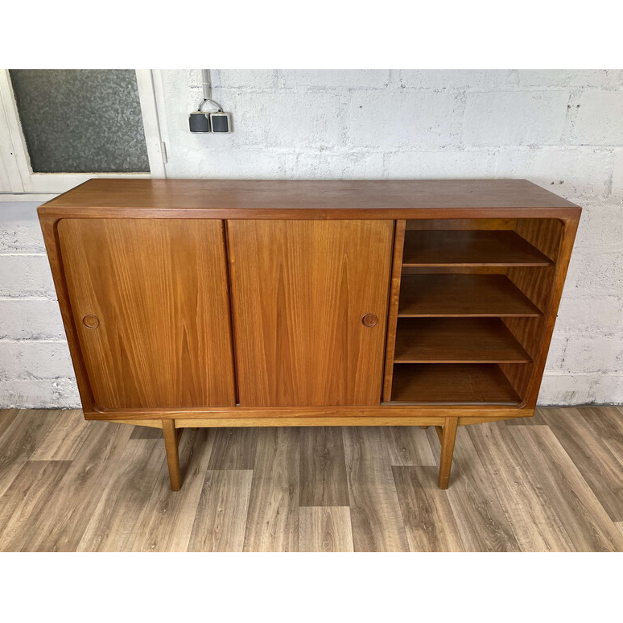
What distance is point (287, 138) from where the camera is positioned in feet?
6.25

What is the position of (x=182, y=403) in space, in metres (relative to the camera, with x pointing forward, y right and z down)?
(1.82, -0.47, 0.33)

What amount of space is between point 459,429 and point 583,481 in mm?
520

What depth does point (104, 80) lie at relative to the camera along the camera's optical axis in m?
1.81

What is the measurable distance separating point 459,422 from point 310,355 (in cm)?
64

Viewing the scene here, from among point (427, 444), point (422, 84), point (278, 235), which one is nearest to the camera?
point (278, 235)

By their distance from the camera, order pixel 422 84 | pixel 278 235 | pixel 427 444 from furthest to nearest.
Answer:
pixel 427 444, pixel 422 84, pixel 278 235

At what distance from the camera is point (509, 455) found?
7.01ft

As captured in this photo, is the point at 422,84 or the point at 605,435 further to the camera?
the point at 605,435

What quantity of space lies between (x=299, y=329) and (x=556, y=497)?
1.20 metres

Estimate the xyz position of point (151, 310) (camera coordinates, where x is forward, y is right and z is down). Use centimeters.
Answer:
(165, -53, 0)

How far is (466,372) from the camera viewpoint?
202 centimetres

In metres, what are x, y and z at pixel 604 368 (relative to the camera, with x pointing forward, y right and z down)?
(2.35, 1.37, 0.27)

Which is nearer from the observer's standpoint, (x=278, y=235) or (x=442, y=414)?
(x=278, y=235)

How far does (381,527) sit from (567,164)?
5.10 ft

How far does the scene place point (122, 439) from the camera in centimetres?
224

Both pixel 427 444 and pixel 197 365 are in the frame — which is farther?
pixel 427 444

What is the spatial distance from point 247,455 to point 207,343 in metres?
0.67

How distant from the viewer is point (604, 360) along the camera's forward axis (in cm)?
234

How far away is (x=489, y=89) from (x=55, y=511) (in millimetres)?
2232

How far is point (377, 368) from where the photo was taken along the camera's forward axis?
1767mm

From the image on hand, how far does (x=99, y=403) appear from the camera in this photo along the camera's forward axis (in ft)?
6.00

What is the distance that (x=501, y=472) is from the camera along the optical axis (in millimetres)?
2046
